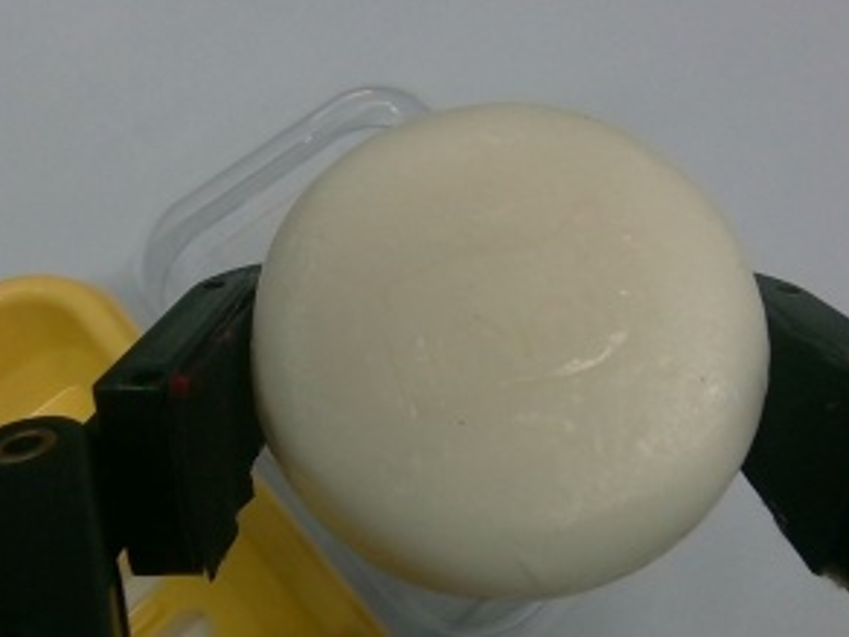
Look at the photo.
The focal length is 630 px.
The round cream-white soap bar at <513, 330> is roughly 6.1 centimetres across.
